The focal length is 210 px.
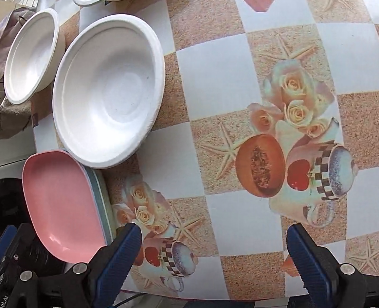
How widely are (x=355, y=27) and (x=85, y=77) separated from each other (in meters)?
0.28

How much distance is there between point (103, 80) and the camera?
0.21 meters

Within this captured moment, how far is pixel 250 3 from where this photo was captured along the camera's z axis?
0.15m

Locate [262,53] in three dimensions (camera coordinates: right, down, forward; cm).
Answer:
(5.9, -8.7, 15.6)

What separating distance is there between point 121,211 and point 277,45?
0.23 meters

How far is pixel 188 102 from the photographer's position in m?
0.18

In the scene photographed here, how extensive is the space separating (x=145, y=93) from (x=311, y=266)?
192 mm

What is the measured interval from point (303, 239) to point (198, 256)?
146mm

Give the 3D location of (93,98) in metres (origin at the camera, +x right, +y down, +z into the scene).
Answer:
(-0.110, -0.064, 0.215)

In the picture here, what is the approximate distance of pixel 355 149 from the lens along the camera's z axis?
139mm

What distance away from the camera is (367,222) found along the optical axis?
0.455ft

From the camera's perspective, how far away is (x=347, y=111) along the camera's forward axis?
0.14 meters

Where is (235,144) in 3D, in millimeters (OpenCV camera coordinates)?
(38, -9, 175)

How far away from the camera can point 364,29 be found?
0.379 ft

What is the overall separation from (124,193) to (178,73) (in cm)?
13.7

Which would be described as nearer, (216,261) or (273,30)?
(273,30)

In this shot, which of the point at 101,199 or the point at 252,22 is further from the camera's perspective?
the point at 101,199

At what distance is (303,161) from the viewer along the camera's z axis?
0.16 meters

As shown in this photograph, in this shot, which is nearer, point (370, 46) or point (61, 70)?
point (370, 46)

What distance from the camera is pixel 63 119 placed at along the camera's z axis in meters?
0.19

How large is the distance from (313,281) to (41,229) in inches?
13.29
